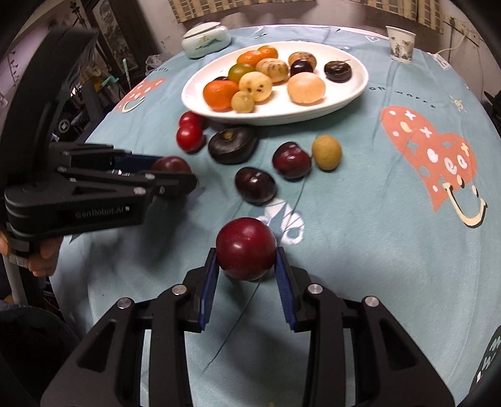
Range to the dark brown round fruit at (232, 146) in millimetres? It's roughly 167 millimeters from the lens.
The dark brown round fruit at (232, 146): how wide in millimetres? The dark brown round fruit at (232, 146): about 46 millimeters.
Which has more distance from the camera: the teal cloth or the white plate? I think the white plate.
